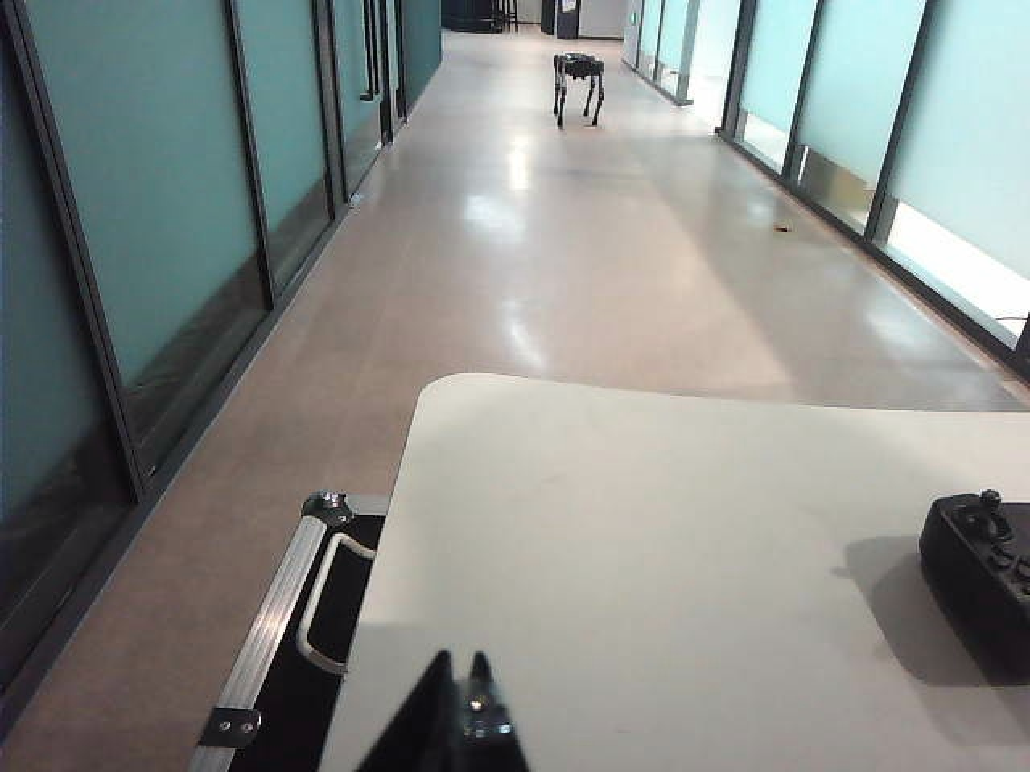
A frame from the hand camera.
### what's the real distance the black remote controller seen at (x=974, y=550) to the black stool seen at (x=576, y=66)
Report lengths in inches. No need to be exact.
I'd say 225 in.

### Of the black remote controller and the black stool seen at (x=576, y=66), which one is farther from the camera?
The black stool is more distant.

